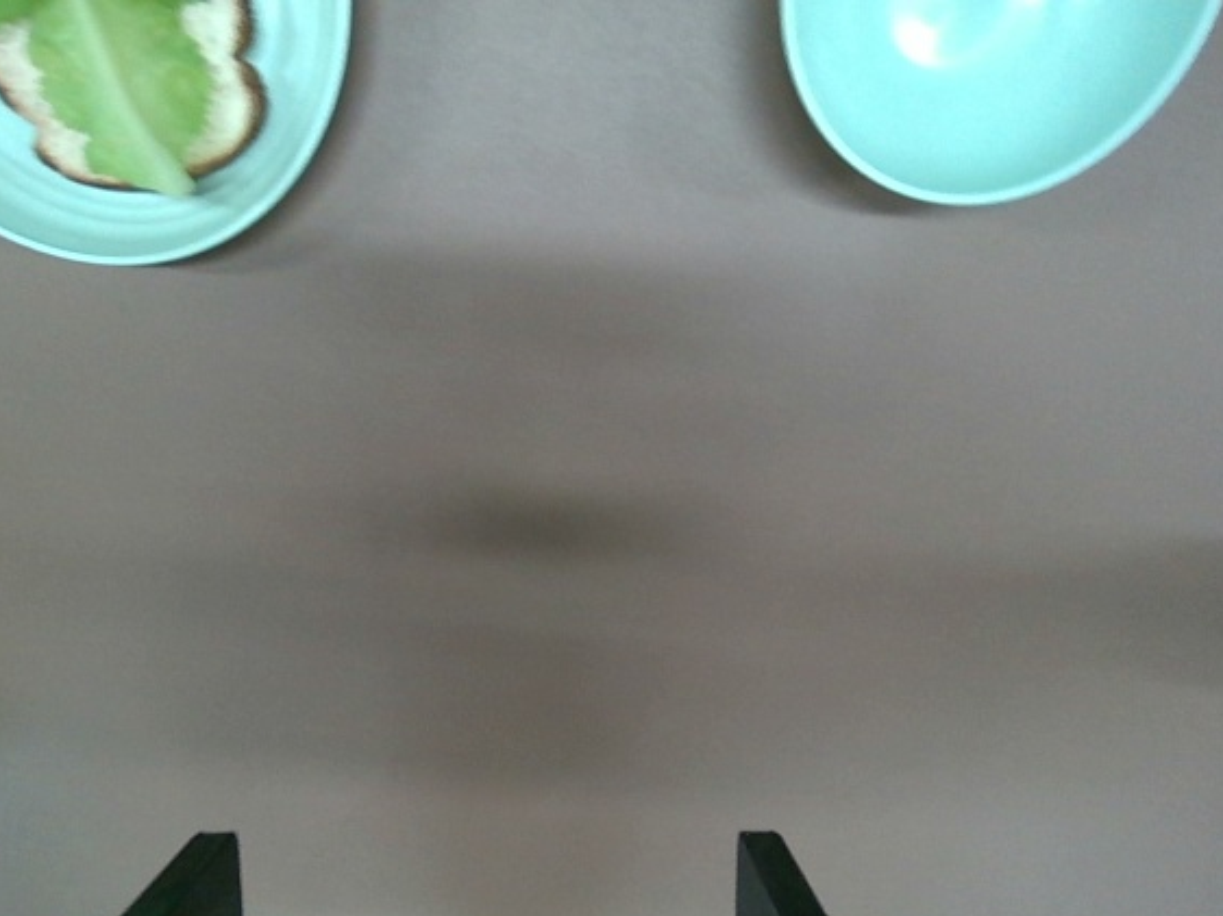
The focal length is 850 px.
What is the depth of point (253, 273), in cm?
35.8
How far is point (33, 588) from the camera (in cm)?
42.3
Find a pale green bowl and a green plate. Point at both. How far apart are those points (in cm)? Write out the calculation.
Pale green bowl: pixel (993, 88), depth ≈ 30.7 cm
Green plate: pixel (299, 153), depth ≈ 31.5 cm
Difference in the image plane ≈ 25.8 cm
Depth difference = 31.5 − 30.7 = 0.8 cm
Distance = √(difference in the image plane² + depth difference²) = √(25.8² + 0.8²) = 25.8 cm
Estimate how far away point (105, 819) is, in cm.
48.3
